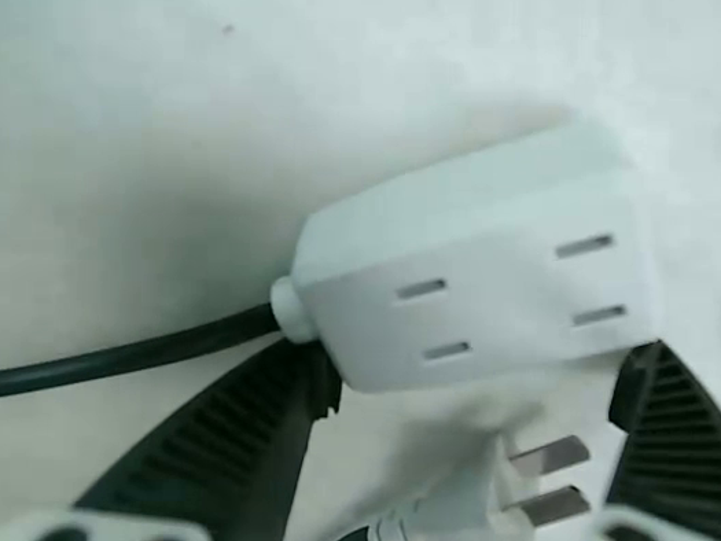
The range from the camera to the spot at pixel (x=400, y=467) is 13.9 centimeters.
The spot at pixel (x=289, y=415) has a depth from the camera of 10.3 centimeters.
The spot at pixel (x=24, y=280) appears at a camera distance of 11.5 centimeters.
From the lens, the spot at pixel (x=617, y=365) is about 12.2 centimeters away.
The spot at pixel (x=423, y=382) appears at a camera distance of 10.0 centimeters.
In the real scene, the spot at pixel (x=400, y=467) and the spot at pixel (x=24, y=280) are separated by 8.6 centimeters, point to point.
